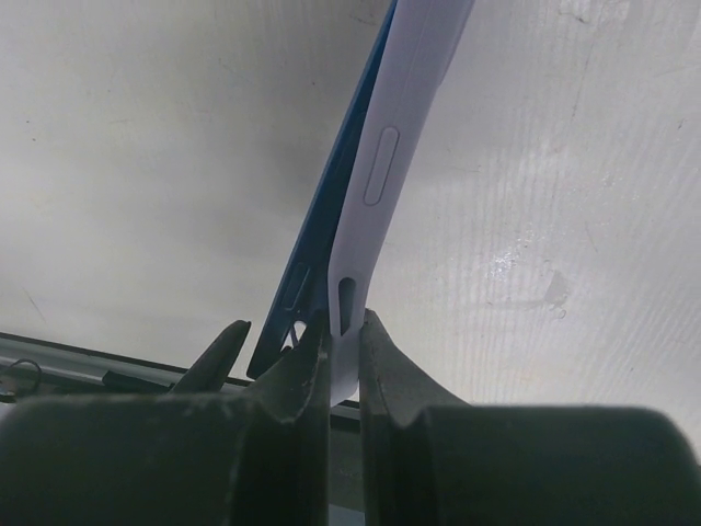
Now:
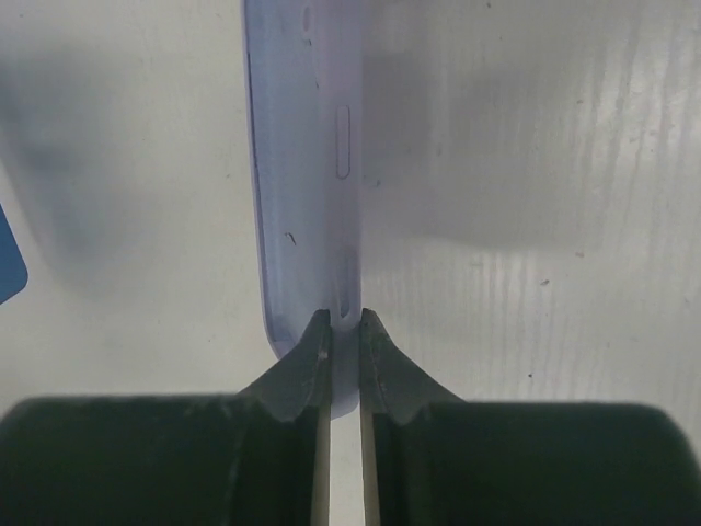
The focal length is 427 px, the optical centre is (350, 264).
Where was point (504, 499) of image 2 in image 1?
on the gripper
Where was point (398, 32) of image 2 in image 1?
out of view
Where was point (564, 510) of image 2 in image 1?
on the gripper
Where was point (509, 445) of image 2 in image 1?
on the gripper
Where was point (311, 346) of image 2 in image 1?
on the gripper
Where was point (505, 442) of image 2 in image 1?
on the gripper
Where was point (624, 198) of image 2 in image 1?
out of view
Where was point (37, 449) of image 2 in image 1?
on the gripper
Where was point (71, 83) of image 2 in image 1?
out of view
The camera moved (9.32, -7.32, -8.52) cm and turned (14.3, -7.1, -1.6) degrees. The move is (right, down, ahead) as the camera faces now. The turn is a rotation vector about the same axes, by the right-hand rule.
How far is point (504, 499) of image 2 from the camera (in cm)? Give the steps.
Same point in image 1: it moves with the camera, so can't triangulate
Depth by eye: about 2.9 cm
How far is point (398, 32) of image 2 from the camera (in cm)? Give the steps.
Same point in image 1: out of view, so can't triangulate
Depth by eye: about 15.1 cm
